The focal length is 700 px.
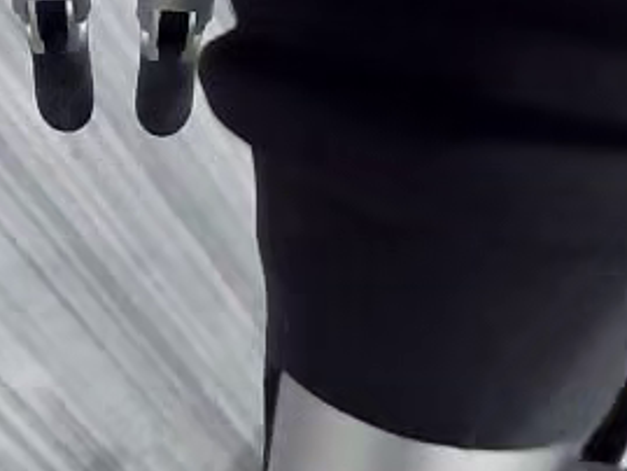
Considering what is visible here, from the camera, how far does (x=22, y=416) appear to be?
59.0 centimetres

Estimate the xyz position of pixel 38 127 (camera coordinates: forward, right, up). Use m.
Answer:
(0.597, -0.245, 0.098)

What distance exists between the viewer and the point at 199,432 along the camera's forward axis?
2.296 ft

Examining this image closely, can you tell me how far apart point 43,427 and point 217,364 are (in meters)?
0.185

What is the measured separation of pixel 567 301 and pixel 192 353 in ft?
2.124

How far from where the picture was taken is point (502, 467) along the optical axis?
85 mm

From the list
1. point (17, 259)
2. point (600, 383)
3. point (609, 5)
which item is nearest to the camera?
point (609, 5)

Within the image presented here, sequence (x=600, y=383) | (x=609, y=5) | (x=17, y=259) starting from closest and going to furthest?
1. (x=609, y=5)
2. (x=600, y=383)
3. (x=17, y=259)

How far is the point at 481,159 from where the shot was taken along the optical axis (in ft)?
0.203

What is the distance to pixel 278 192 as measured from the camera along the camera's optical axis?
73 millimetres

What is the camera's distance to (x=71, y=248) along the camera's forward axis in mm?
616

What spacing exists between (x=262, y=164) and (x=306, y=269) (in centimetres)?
1.2

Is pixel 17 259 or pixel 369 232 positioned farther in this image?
pixel 17 259

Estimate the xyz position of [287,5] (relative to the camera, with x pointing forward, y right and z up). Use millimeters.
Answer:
(62, -2, 20)

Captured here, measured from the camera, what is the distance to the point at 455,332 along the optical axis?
74 millimetres

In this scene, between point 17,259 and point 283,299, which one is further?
point 17,259

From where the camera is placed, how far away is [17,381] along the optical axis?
1.929 ft

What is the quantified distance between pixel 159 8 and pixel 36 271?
50.1 centimetres

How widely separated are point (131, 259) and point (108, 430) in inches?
6.32

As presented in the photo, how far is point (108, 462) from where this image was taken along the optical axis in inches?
25.23

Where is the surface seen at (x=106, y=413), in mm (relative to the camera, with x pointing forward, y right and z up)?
(639, -193, -166)
